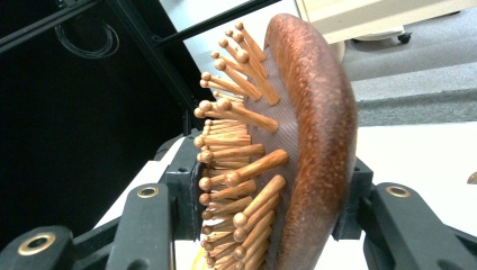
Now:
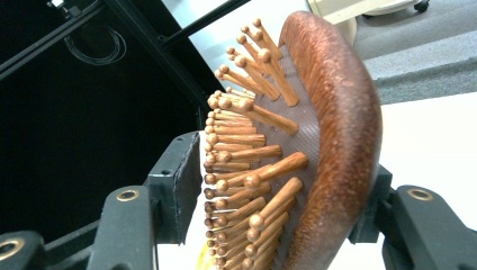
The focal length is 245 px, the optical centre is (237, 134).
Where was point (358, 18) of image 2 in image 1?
[347, 42]
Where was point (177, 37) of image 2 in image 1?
[171, 40]
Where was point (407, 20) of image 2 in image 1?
[391, 49]
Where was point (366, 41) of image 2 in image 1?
[352, 63]
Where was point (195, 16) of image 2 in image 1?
[192, 22]
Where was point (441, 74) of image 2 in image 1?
[417, 103]
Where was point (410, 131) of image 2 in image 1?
[389, 157]
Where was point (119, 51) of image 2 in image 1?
[111, 46]
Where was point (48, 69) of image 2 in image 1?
[34, 56]
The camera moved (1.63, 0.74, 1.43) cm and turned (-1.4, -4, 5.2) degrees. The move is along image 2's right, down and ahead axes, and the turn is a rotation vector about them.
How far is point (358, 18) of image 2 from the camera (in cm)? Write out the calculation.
Match in image 1: (347, 42)
Lens distortion: small
With the camera's turn undone = (347, 42) rotated by (1.4, 4, -5.2) degrees = (360, 21)
Disparity in y = 21 - 18 = 3 px, too small to triangulate
Depth by eye ≈ 172.7 cm
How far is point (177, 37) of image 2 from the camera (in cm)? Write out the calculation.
Match in image 1: (171, 40)
Lens distortion: small
With the camera's turn undone = (171, 40) rotated by (1.4, 4, -5.2) degrees = (180, 40)
Disparity in x = 180 - 177 = 3 px, too small to triangulate
Depth by eye ≈ 121.6 cm
